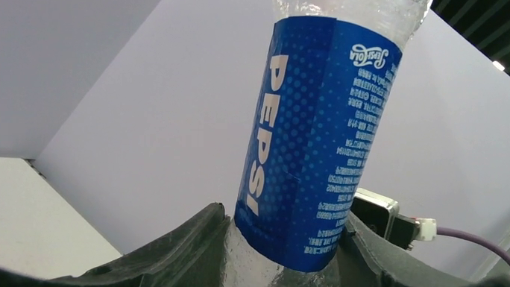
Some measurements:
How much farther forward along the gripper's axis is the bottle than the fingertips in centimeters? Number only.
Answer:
1.0
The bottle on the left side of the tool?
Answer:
Nope.
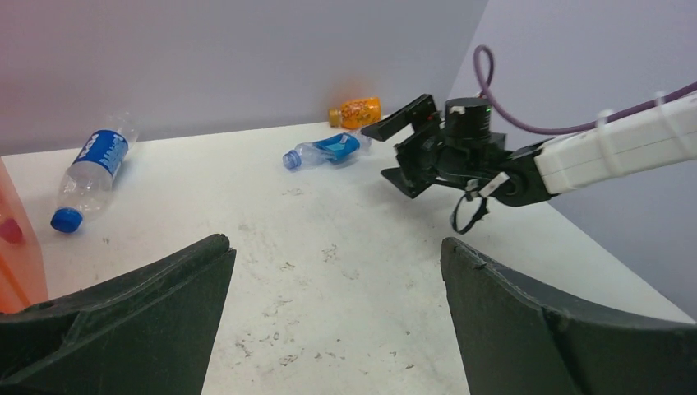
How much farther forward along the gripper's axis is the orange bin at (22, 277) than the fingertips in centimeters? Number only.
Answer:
6.3
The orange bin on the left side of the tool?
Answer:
Yep.
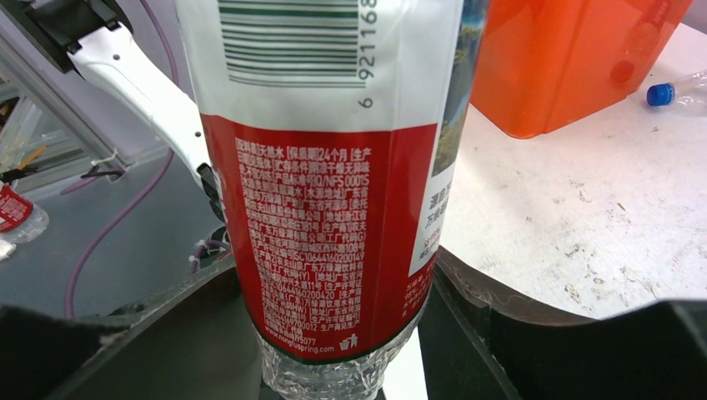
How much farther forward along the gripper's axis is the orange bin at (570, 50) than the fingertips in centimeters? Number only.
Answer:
31.7
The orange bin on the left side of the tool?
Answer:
Nope.
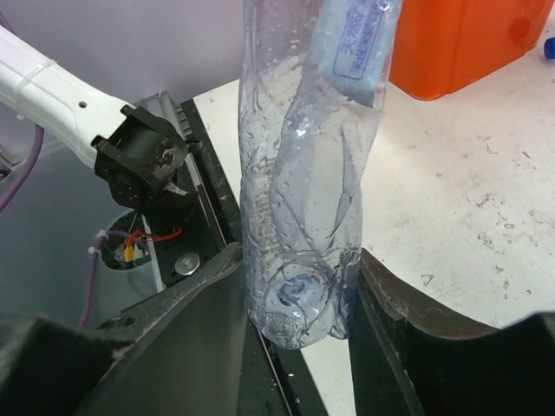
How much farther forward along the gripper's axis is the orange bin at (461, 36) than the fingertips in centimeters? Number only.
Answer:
38.5
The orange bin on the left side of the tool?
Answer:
Nope.
